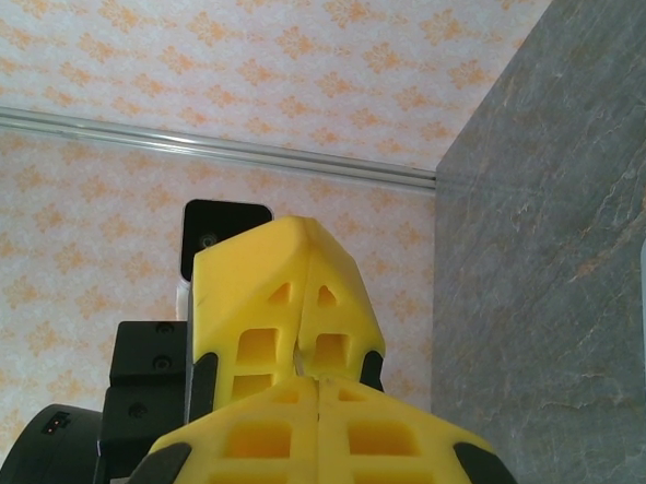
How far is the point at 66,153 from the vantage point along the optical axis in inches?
32.60

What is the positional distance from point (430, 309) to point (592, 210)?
0.468 meters

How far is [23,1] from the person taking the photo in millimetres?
574

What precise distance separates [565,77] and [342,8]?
0.903 ft

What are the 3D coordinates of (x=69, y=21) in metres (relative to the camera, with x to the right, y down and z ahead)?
(-0.363, -0.316, 0.599)

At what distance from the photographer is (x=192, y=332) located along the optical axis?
10.3cm

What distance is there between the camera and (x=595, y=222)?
0.347m

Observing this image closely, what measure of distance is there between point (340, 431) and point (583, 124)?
0.412 meters

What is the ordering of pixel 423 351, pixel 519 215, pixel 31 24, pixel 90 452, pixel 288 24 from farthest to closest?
pixel 423 351
pixel 31 24
pixel 288 24
pixel 519 215
pixel 90 452

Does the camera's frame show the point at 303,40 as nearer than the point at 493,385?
No

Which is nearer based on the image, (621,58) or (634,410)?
(634,410)

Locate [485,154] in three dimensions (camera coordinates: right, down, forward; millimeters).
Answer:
(224, -121, 586)

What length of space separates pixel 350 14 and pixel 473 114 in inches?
9.81

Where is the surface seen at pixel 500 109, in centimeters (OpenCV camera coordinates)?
(23.4, -17.5, 56.1)

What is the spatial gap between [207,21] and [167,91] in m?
0.190

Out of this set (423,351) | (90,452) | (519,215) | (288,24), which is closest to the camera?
(90,452)

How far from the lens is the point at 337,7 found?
52.7 centimetres

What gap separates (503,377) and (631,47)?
1.079 feet

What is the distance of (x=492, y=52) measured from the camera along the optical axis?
1.835 ft

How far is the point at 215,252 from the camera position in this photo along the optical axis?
11.7cm

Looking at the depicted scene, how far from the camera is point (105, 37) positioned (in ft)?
2.036

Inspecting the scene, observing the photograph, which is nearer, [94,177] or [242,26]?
[242,26]

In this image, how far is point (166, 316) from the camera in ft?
2.445
